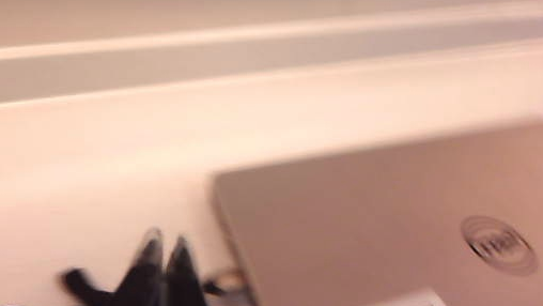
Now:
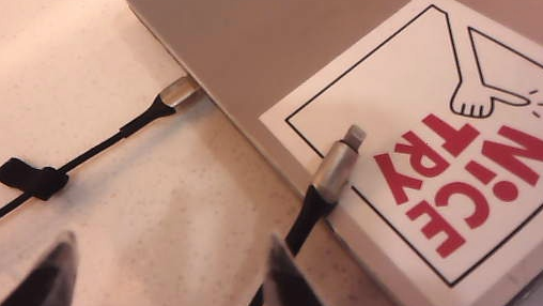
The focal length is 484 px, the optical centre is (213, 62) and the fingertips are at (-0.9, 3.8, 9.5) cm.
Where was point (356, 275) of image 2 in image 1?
out of view
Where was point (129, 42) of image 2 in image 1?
[195, 212]
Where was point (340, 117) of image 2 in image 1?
out of view
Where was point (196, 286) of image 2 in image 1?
out of view
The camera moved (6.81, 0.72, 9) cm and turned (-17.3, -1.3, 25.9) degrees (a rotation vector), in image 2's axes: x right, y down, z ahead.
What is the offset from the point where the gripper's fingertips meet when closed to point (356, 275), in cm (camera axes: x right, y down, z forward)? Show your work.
Match in image 1: out of view, so can't triangulate
Depth ≈ 16.3 cm
Right of the camera = (x - centre x) × depth / focal length = (356 - 213) × 16.3 / 484 = 4.8 cm
Down from the camera = (y - centre y) × depth / focal length = (275 - 62) × 16.3 / 484 = 7.2 cm
Offset = (right, down, depth) - fingertips = (4.8, 7.2, 16.3) - (-0.9, 3.8, 9.5) = (5.7, 3.4, 6.8) cm
Is that point where the fingertips would close? no
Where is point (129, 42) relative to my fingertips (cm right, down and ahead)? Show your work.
Match in image 1: (195, 212)
Lens distortion: small
Corrected for the turn = (195, 212) rotated by (17.3, 1.3, -25.9) degrees = (239, 57)
Shift in x = 239 - 129 = 110 px
Pixels from centre = 239 - 213 = 26 px
Depth = (focal length × move right - pixels from centre × move ahead) / shift = (484 × 6.81 - 26 × 9) / 110 = (3296.04 - 234) / 110 = 3062.04 / 110 = 27.8 cm
Right of the camera = (x - centre x) × depth / focal length = (129 - 213) × 27.8 / 484 = -4.8 cm
Down from the camera = (y - centre y) × depth / focal length = (42 - 62) × 27.8 / 484 = -1.1 cm
Offset = (right, down, depth) - fingertips = (-4.8, -1.1, 27.8) - (-0.9, 3.8, 9.5) = (-3.9, -4.9, 18.3) cm
Is that point where the fingertips would close? no
